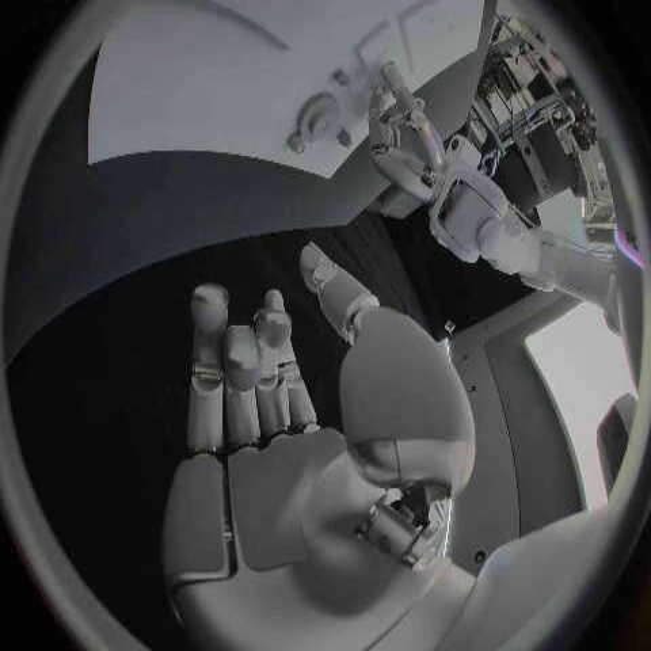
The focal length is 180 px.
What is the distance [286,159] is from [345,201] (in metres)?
0.37

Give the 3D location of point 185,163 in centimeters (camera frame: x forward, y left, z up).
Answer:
(13.2, 14.3, 13.7)

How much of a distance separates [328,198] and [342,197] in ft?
0.24

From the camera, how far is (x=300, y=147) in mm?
199

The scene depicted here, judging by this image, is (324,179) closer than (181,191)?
No

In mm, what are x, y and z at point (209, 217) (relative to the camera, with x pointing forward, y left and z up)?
(231, 170, 132)

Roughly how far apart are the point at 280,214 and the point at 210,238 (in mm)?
165

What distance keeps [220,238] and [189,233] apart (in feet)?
0.21

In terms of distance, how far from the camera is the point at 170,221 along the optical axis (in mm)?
176

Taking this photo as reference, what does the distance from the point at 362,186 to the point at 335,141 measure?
311mm

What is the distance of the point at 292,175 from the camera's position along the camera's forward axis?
11.08 inches

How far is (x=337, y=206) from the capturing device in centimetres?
55.6

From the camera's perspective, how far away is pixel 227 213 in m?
0.25

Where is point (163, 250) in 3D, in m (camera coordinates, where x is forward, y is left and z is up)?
(0.203, 0.234, 0.089)

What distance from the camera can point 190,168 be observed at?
14.2 centimetres

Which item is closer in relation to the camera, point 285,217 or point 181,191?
point 181,191

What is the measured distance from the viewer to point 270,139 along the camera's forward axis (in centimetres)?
17.9

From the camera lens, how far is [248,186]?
23.7cm

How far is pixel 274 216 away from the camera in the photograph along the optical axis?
1.205 ft

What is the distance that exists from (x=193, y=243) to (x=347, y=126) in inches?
11.73
